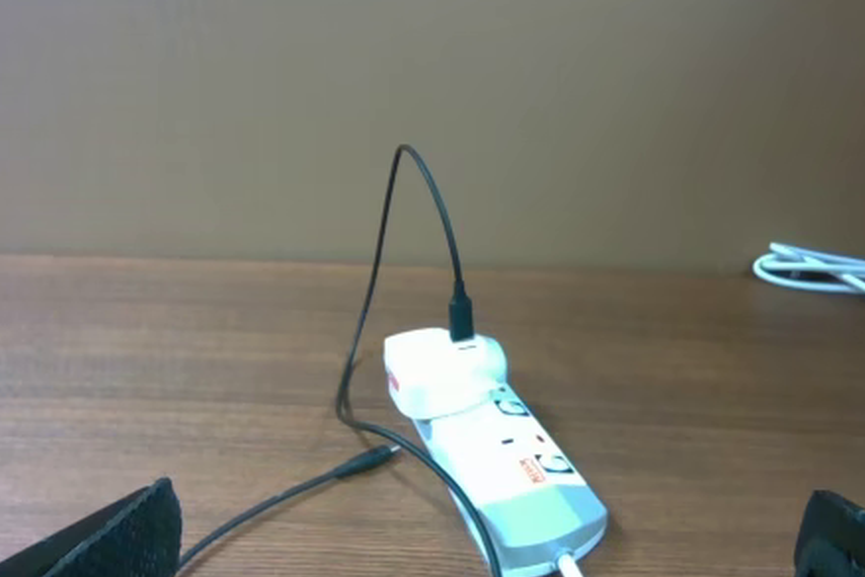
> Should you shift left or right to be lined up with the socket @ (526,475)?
right
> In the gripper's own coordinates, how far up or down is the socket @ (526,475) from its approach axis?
down: 0.159m
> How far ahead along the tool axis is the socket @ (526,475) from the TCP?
0.193m
